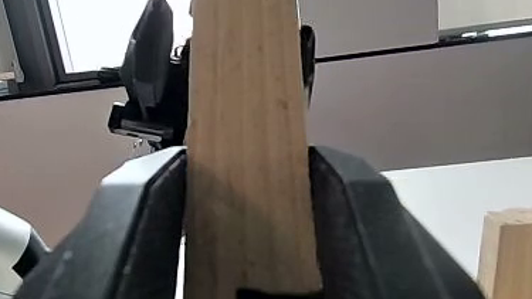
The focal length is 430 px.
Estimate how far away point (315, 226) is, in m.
0.096
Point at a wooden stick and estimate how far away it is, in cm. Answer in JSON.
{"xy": [243, 123], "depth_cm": 10.5}
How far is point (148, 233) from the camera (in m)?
0.069
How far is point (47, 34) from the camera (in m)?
1.542
